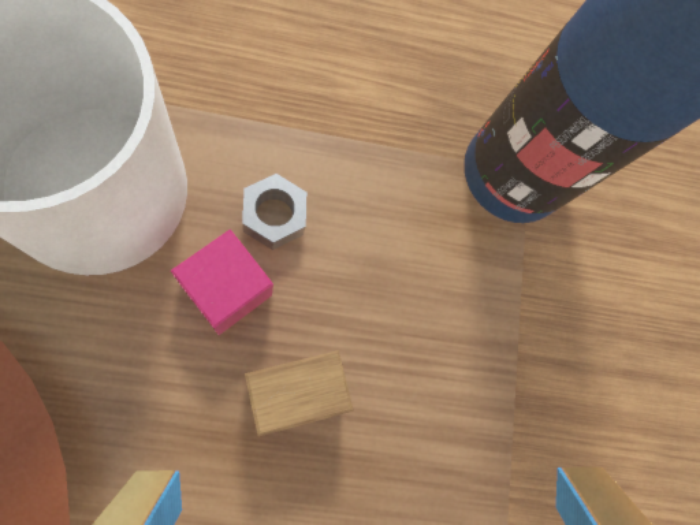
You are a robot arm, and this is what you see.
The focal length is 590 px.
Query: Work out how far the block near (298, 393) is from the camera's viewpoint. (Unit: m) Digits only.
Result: 0.208
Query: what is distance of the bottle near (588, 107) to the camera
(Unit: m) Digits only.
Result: 0.181
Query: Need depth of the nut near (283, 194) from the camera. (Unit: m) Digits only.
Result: 0.248
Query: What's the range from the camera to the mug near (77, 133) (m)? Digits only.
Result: 0.245
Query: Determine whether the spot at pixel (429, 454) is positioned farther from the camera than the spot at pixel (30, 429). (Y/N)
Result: Y
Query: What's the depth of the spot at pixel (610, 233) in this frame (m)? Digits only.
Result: 0.280
